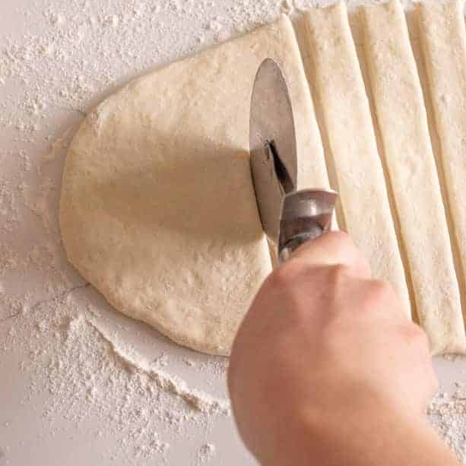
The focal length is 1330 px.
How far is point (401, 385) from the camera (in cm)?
49.8
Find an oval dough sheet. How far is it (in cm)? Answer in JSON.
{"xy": [181, 190], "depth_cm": 71.2}
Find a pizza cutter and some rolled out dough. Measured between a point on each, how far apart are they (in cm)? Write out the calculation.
Pizza cutter: at (282, 168), depth ≈ 66.1 cm
Rolled out dough: at (413, 174), depth ≈ 71.9 cm
Offset in the image plane ≈ 6.9 cm
Depth offset = 71.9 − 66.1 = 5.8 cm
Total distance = √(offset in the image plane² + depth offset²) = √(6.9² + 5.8²) = 9.0 cm
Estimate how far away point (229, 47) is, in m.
0.737
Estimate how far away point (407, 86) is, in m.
0.732
